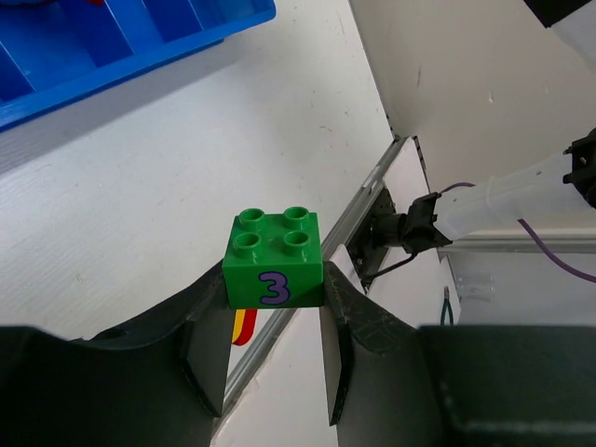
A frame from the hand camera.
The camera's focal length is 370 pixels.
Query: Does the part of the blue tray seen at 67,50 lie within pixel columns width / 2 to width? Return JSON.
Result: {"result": "no"}
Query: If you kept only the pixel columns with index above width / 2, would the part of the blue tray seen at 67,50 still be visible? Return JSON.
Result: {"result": "no"}
